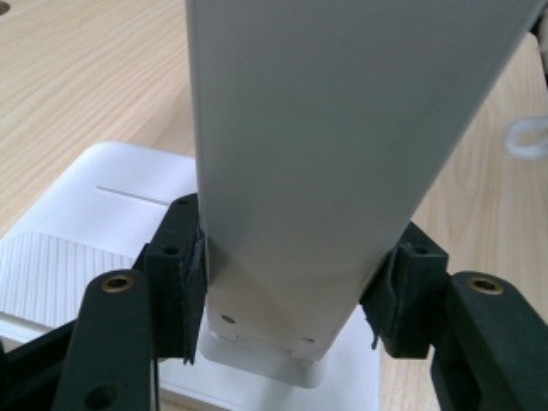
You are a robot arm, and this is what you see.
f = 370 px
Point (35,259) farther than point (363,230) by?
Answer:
It's 0.084 m farther away.
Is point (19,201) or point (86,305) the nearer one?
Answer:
point (86,305)
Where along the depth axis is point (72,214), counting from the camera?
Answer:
Maybe 0.174 m.
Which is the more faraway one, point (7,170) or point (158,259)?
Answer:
I think point (7,170).
